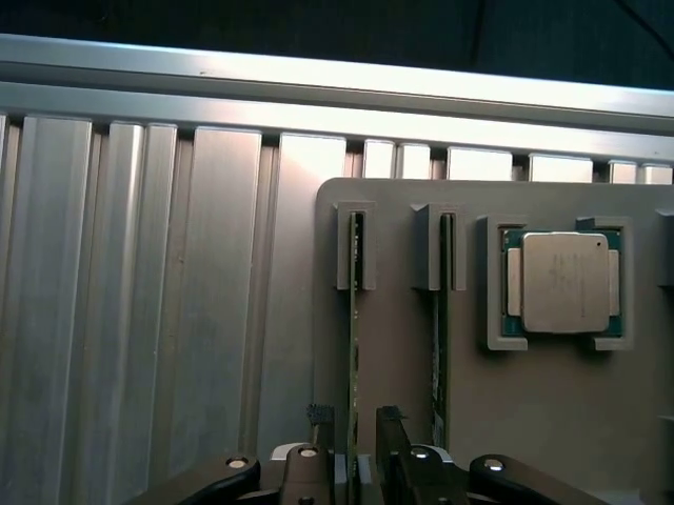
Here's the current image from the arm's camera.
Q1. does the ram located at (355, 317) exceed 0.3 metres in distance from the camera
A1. No.

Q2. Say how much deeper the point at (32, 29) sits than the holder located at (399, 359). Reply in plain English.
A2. 0.840 metres, approximately.

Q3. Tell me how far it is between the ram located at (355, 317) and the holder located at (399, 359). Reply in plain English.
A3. About 0.034 metres apart.

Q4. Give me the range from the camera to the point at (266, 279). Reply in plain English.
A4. It's about 0.192 metres away.

